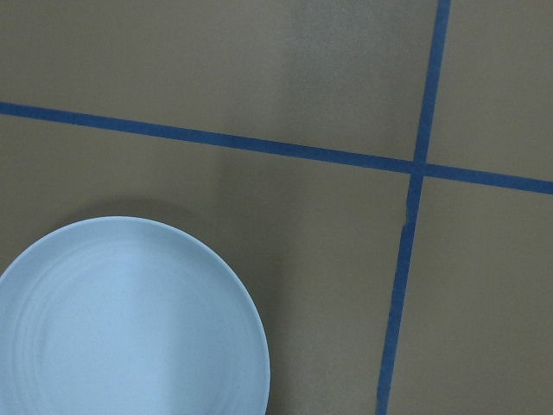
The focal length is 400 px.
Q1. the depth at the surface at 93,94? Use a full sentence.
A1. Along the camera's viewing axis, the surface at 93,94 is 327 millimeters out.

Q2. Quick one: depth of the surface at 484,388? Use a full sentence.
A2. The camera sees the surface at 484,388 at a depth of 307 millimeters.

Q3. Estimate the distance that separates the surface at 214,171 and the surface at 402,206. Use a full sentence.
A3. The surface at 214,171 and the surface at 402,206 are 151 millimeters apart.

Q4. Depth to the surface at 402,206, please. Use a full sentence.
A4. Seen from the camera, the surface at 402,206 lies at a depth of 312 millimeters.

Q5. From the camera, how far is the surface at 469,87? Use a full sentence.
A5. The distance from the camera to the surface at 469,87 comes out to 311 millimeters.

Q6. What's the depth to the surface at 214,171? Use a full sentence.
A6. Seen from the camera, the surface at 214,171 lies at a depth of 321 millimeters.

